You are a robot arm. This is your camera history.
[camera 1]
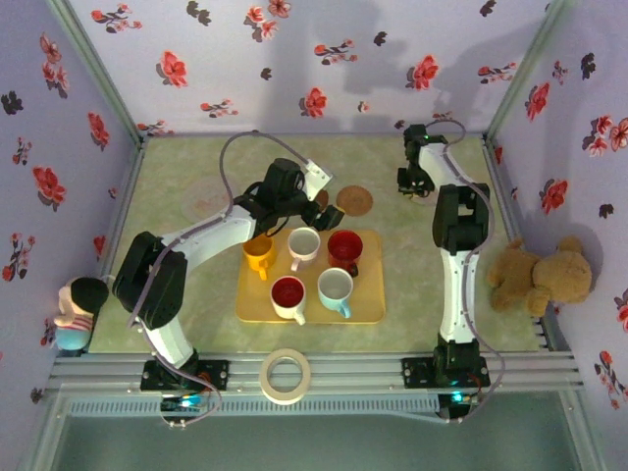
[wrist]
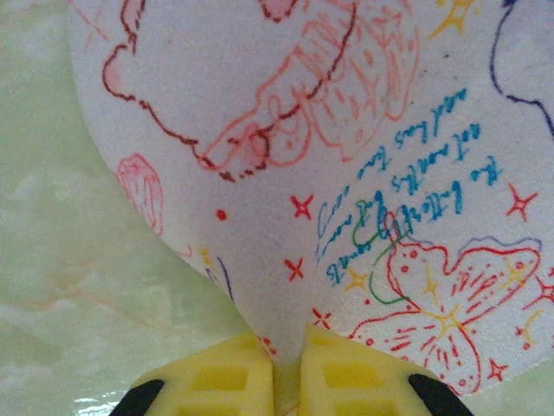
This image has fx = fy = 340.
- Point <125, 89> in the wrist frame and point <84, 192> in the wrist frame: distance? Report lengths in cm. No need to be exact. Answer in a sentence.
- Going straight from point <125, 89> in the wrist frame to point <84, 192> in the wrist frame covers 3 centimeters.
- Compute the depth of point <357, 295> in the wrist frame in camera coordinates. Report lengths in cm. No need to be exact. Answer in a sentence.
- Looking through the camera, point <357, 295> in the wrist frame is about 10 centimeters away.
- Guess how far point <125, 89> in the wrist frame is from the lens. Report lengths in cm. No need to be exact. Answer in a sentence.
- The image puts point <125, 89> in the wrist frame at a depth of 7 centimeters.
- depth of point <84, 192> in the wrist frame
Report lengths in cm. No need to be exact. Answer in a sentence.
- Point <84, 192> in the wrist frame appears at a camera distance of 8 centimeters.
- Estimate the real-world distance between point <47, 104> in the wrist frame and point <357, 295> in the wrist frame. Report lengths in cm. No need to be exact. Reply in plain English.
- Straight-line distance, point <47, 104> in the wrist frame to point <357, 295> in the wrist frame: 9 centimeters.
